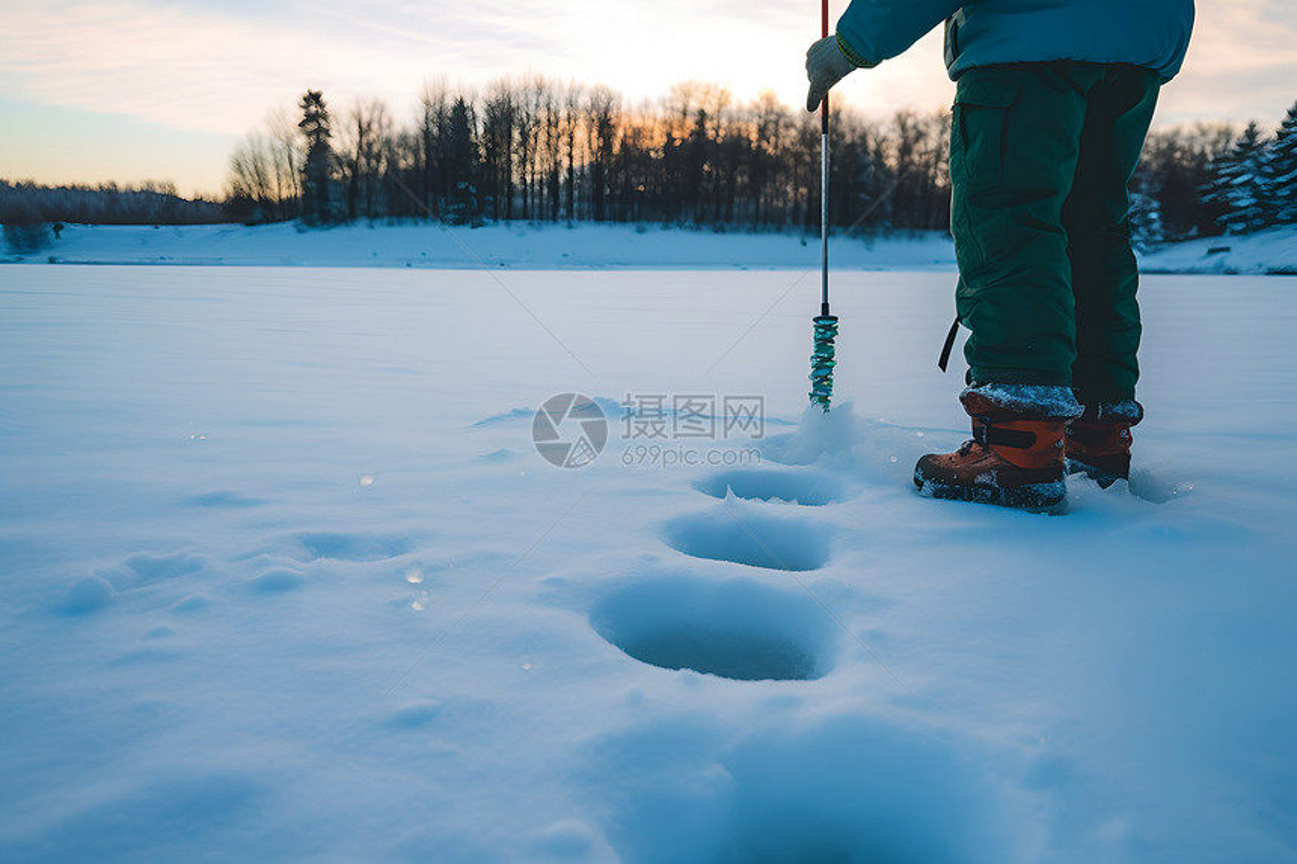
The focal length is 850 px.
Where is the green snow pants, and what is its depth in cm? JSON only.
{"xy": [1050, 223], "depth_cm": 156.8}
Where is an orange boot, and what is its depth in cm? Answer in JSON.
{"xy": [1006, 450], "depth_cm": 159.2}
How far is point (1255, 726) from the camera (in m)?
0.950
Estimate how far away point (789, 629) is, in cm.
117.7
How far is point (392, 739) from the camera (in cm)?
91.2
